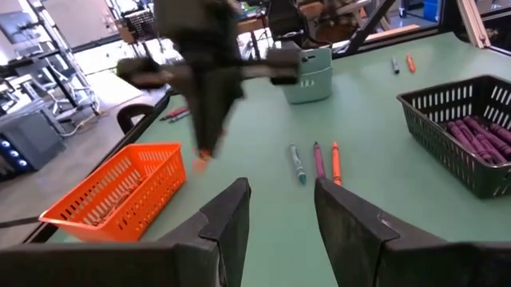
To center on the grey-blue crayon @ (300, 172), the arm must translate right.
The orange crayon @ (336, 159) is positioned to the gripper's right.
Measured from the fingertips, the purple crayon @ (318, 156) is 24.1 cm away.
The along-axis distance from the fingertips to the orange crayon @ (336, 159) works out to 20.4 cm.
